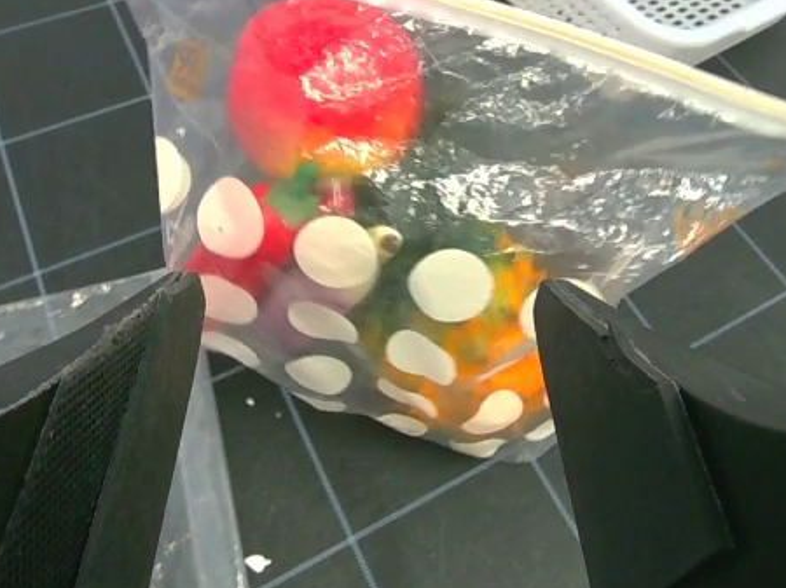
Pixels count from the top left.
If I'm looking through this camera, how far away is the zipper seen at <470, 14> in cm? Format: JSON -> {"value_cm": 20}
Give the horizontal offset in the image from the fingertips to the zipper seen at <470, 14>. I need it in cm. Format: JSON Positive means right. -> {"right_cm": 3}
